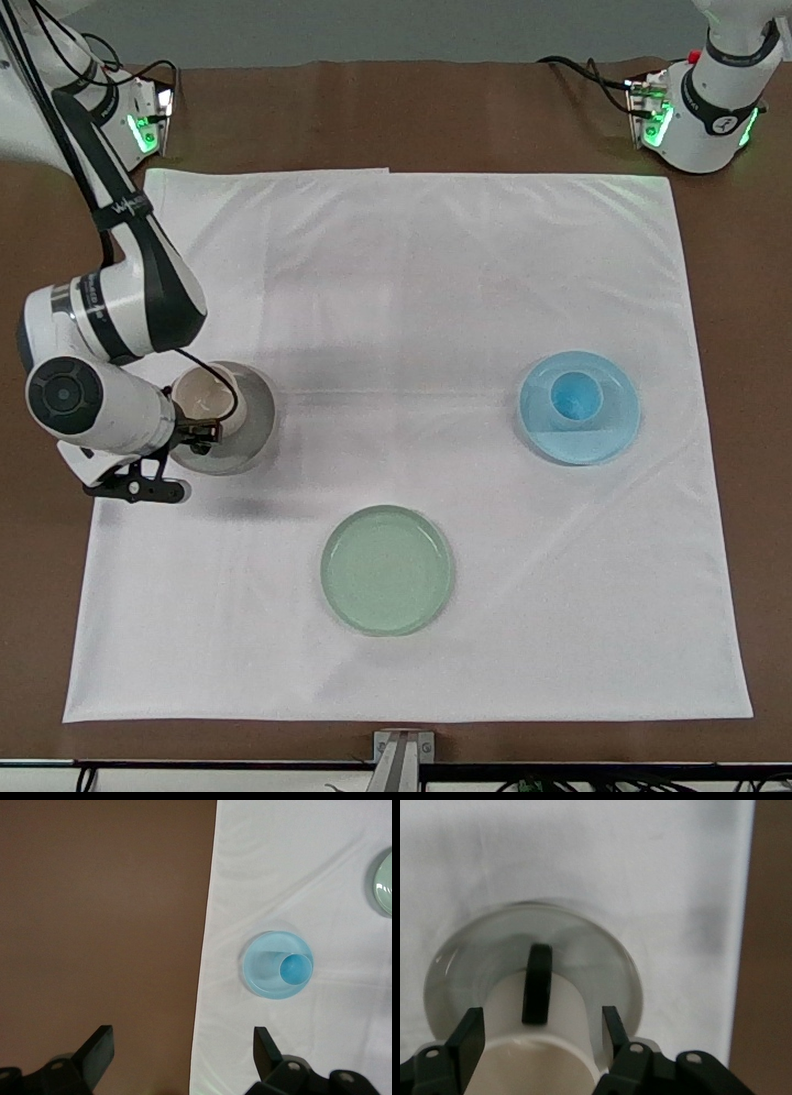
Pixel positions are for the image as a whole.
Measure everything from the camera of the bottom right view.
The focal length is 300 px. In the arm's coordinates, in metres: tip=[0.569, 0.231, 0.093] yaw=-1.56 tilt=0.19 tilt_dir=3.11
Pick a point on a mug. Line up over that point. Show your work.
Mug: pixel (560, 1032)
Spot straight below the gripper: (544, 1000)
Error right in the picture ≈ 0.010 m
Error up in the picture ≈ -0.026 m
Picture right, in the arm's axes = (cos(yaw), sin(yaw)) = (cos(-1.56), sin(-1.56)) = (0.011, -1.000)
Picture up, in the arm's axes = (-sin(yaw), cos(yaw)) = (1.000, 0.011)
Move = error right × picture right + error up × picture up = 0.010 × (0.011, -1.000) + (-0.026) × (1.000, 0.011) = (-0.026, -0.010) m
Goal = tip + move = (0.569, 0.231) + (-0.026, -0.010) = (0.543, 0.221) m
Distance to move = √((-0.026)² + (-0.010)²) = 0.028 m
Already lined up (within 0.02 m)? 0.028 ≥ 0.02, so no
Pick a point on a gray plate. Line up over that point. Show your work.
Gray plate: pixel (467, 963)
Spot straight below the gripper: (544, 1000)
Error right in the picture ≈ -0.067 m
Error up in the picture ≈ -0.010 m (measured parallel to the ground, though from here the point appears above the landing spot)
Picture right, in the arm's axes = (cos(yaw), sin(yaw)) = (cos(-1.56), sin(-1.56)) = (0.011, -1.000)
Picture up, in the arm's axes = (-sin(yaw), cos(yaw)) = (1.000, 0.011)
Move = error right × picture right + error up × picture up = -0.067 × (0.011, -1.000) + (-0.010) × (1.000, 0.011) = (-0.011, 0.067) m
Goal = tip + move = (0.569, 0.231) + (-0.011, 0.067) = (0.558, 0.298) m
Distance to move = √((-0.011)² + 0.067²) = 0.068 m
Already lined up (within 0.02 m)? 0.068 ≥ 0.02, so no
